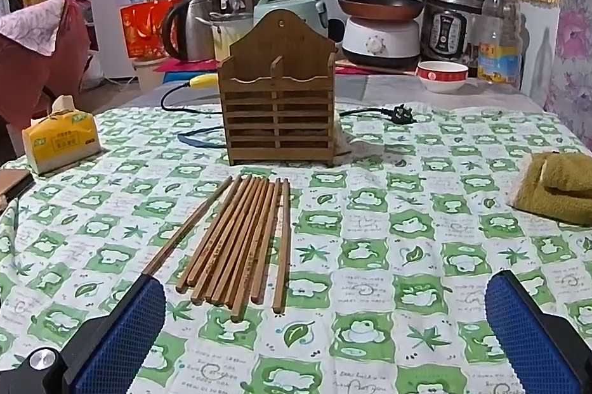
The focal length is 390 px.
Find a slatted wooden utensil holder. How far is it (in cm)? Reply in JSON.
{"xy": [278, 79], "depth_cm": 46.6}
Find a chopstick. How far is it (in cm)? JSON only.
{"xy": [183, 230], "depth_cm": 36.5}
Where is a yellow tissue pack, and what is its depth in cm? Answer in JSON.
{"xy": [66, 136], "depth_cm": 50.0}
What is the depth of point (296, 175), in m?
0.49
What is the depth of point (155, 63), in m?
2.02
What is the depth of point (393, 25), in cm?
99.9
